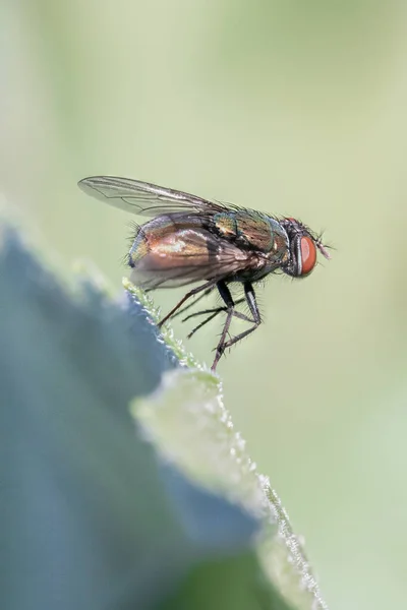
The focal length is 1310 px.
Estimate how far from the lens the fly is. I need it in cm. Number only.
5.5
